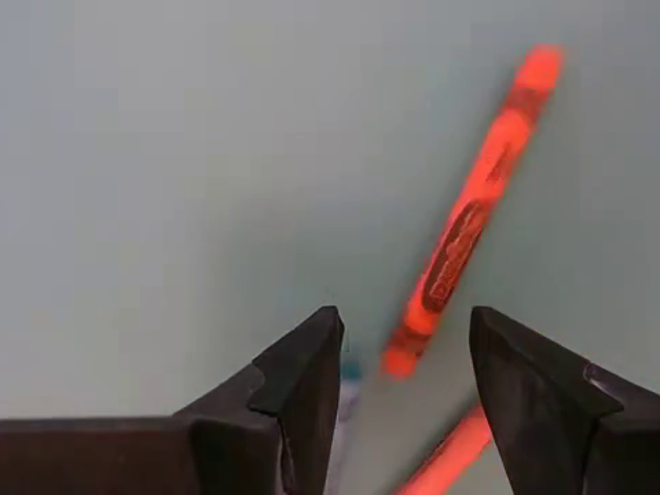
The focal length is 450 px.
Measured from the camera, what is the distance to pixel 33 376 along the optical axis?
0.446 ft

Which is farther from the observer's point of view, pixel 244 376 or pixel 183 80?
pixel 183 80

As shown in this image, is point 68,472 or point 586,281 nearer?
point 68,472

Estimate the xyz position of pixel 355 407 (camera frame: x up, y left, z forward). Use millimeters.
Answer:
(-44, -7, 123)

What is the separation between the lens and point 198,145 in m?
0.117

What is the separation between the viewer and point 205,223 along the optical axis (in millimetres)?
120

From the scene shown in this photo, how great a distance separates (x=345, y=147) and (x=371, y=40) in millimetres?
26

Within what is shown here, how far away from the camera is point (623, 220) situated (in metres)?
0.104

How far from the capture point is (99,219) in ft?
0.408

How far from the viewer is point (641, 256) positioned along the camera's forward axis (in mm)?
105

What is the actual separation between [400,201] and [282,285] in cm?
3.8

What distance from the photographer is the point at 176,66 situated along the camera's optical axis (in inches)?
4.49

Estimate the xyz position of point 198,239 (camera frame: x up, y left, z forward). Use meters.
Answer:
(0.002, 0.035, 0.121)

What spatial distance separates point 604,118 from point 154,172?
0.371 feet

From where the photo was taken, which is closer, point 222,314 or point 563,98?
point 563,98

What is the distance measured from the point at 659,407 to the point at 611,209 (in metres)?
0.062

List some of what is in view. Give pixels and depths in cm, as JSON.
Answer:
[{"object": "orange-red crayon", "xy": [472, 220], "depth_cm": 10.7}]

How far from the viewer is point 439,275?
110 millimetres
